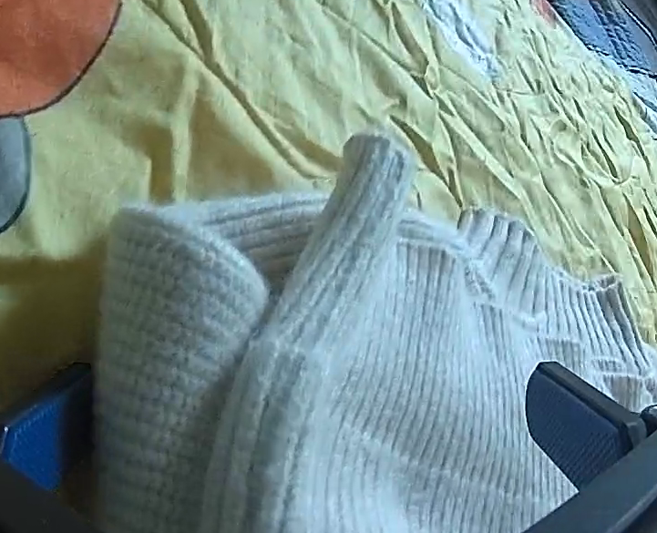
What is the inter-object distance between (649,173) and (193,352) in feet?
2.101

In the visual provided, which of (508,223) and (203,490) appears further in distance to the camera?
(508,223)

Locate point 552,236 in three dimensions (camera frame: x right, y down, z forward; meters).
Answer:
(0.130, -0.016, 0.380)

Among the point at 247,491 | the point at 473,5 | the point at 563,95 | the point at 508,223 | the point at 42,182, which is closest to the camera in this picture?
the point at 247,491

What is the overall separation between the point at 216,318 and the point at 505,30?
40.9cm

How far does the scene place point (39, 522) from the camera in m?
0.071

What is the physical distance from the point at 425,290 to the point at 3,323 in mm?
124

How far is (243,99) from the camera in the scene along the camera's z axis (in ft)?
0.731

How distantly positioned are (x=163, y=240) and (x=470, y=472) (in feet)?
0.364

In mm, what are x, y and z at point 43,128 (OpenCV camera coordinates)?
(-72, -34, 158)

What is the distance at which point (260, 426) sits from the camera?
4.67 inches

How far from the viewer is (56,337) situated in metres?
0.144

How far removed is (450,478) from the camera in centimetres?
18.0

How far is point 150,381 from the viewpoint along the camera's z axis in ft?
0.398

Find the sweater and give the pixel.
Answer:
[369,377]

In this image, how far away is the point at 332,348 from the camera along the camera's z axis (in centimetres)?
13.4

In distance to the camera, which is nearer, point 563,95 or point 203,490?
point 203,490

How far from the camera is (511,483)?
19.1cm
